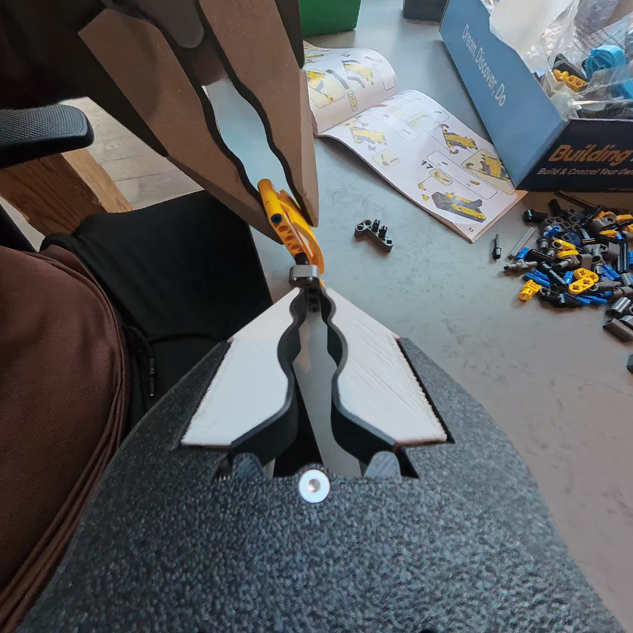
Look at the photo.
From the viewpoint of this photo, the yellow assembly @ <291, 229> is 13.0 cm away.
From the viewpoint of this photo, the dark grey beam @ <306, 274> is 13.2 cm away.
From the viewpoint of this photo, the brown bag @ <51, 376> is 18.3 cm away.
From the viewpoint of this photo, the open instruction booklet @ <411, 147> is 25.5 cm away.
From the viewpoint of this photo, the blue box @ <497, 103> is 26.1 cm away.
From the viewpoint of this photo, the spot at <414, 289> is 19.3 cm away.
